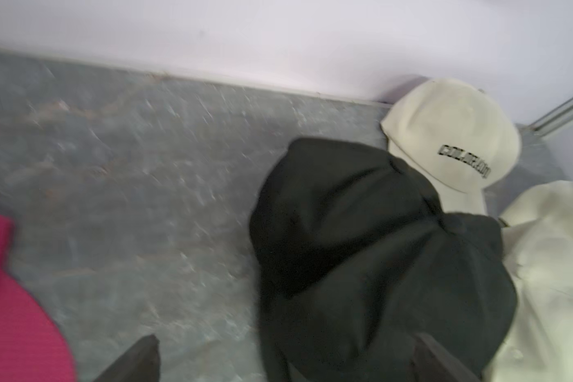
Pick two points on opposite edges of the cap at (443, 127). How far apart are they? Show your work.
True size ≈ 17.3 cm
Opposite edges: (410, 92), (494, 182)
Size in pixels = √((494 − 410)² + (182 − 92)²) = 123 px
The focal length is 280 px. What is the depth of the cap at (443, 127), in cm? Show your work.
Distance from the camera = focal length × true size ÷ size in pixels = 280 × 17.3 ÷ 123 = 39.4 cm
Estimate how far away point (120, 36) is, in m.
0.326
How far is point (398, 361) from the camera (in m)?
0.166
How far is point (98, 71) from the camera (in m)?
0.311
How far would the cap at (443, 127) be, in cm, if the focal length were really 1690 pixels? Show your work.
Distance from the camera = focal length × true size ÷ size in pixels = 1690 × 17.3 ÷ 123 = 237.7 cm
